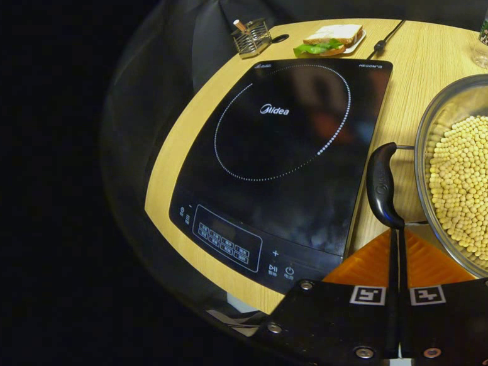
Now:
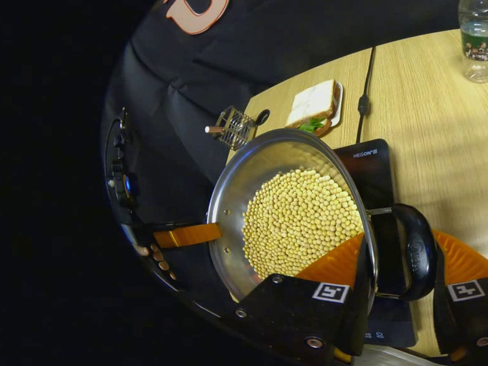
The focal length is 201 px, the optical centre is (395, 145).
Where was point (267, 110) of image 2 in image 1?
[287, 35]
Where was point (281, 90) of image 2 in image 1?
[307, 25]
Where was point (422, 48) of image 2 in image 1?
[444, 32]
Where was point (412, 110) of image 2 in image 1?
[417, 64]
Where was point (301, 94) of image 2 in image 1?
[328, 26]
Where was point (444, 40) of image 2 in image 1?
[464, 34]
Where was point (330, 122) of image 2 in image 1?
[344, 49]
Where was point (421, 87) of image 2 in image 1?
[431, 54]
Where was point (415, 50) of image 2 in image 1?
[438, 32]
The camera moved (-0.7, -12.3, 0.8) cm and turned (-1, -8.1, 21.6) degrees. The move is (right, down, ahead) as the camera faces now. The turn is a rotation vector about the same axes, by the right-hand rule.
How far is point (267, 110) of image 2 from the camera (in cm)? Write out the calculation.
Match in image 1: (287, 35)
Lens distortion: too large to triangulate
Depth by eye ≈ 45.6 cm
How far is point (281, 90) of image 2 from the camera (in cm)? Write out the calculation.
Match in image 1: (307, 25)
Lens distortion: too large to triangulate
Depth by eye ≈ 49.4 cm
